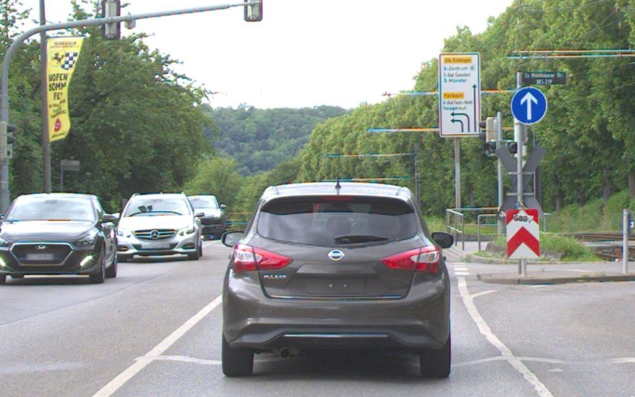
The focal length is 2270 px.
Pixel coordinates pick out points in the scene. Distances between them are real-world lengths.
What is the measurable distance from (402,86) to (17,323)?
43.0 metres

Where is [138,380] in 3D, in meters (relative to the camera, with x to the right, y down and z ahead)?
(-1.37, 1.38, 17.40)

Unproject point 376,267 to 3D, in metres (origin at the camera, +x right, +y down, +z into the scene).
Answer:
(0.43, 0.50, 16.55)

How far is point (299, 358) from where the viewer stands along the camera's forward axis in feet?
54.7

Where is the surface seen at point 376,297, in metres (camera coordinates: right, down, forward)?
(0.43, 0.72, 16.65)

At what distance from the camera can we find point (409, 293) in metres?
16.6

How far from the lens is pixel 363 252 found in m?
16.6

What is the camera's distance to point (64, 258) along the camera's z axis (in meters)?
35.6

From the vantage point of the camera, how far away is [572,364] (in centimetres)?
1927

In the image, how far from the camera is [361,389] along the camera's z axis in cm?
1665

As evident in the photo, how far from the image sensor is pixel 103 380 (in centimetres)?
1756

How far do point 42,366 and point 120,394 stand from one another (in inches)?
128

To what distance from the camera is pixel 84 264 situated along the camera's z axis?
3595cm

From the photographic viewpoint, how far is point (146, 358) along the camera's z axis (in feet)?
65.0
